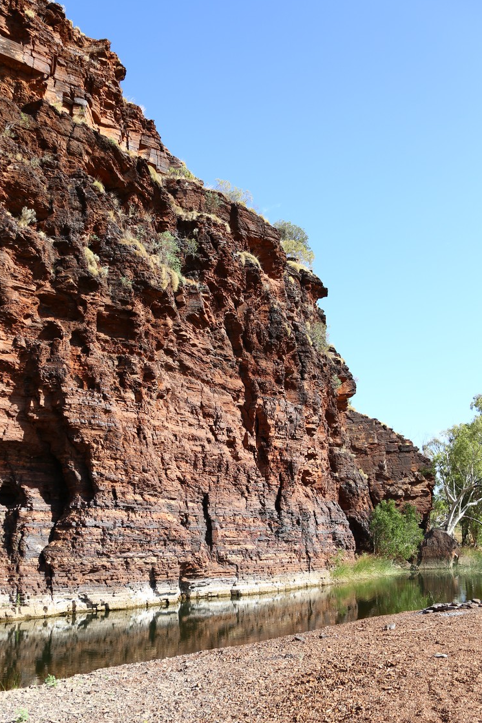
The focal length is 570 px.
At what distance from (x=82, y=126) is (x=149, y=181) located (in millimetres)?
4419

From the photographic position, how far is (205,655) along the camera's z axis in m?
12.7

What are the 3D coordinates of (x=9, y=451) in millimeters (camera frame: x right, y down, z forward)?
(-8256, 3226, 20254)

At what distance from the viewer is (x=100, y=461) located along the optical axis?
21.9 metres

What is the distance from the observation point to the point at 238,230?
3567cm

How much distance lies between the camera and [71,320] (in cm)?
2288

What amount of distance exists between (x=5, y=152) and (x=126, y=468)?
1314 cm

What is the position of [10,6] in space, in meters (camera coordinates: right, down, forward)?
(-10.02, -15.44, 25.10)

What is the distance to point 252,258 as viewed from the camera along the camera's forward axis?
115 feet

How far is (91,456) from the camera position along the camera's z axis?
21.7 meters

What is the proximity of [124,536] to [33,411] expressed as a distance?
19.0 ft

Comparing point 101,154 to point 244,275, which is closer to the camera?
point 101,154

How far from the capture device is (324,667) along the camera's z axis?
10.0 m

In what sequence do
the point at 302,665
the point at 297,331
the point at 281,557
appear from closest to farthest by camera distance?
the point at 302,665 < the point at 281,557 < the point at 297,331

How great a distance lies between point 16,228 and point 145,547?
13035mm

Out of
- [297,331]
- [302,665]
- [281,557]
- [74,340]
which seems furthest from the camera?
[297,331]

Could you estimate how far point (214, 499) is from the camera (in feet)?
88.6

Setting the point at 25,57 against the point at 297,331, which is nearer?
the point at 25,57

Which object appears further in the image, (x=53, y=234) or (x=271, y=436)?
(x=271, y=436)

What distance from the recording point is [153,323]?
26.1 meters

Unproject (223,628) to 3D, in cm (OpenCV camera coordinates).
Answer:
(-51, 800, 1693)

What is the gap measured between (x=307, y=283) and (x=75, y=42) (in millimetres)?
22216

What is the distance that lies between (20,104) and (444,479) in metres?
45.5
